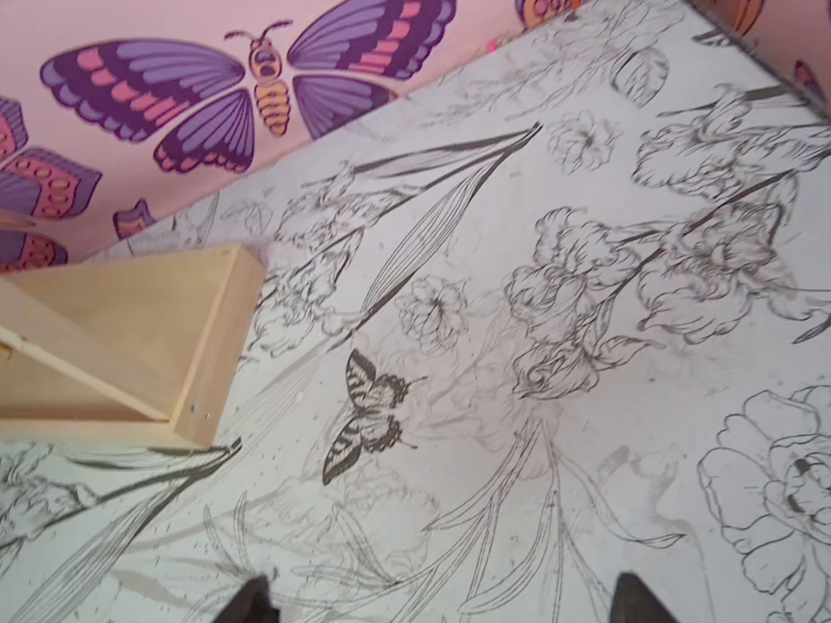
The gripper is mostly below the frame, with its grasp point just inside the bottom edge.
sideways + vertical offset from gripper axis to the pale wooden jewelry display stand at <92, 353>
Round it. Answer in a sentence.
To center the pale wooden jewelry display stand at <92, 353> on the tool axis, the gripper moves 21cm left and 7cm down.
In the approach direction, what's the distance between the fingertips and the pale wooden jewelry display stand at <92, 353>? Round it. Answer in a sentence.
The pale wooden jewelry display stand at <92, 353> lies ahead of the gripper tips, along the gripper axis, by 21cm.
